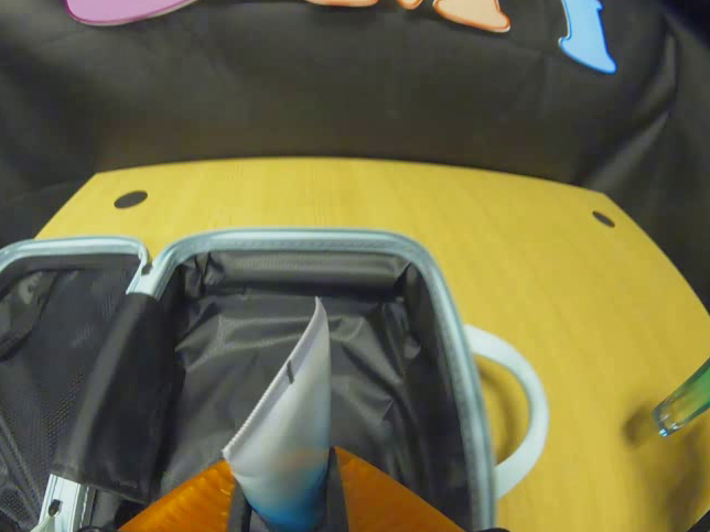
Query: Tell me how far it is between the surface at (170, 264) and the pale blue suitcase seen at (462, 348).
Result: 23.3cm
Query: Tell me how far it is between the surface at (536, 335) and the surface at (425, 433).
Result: 18.9cm
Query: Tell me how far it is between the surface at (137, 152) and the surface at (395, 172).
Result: 45.4cm
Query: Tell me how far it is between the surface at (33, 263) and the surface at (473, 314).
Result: 47.1cm
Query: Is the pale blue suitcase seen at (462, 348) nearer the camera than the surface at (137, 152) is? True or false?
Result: True
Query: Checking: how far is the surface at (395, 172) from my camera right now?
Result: 58.7cm
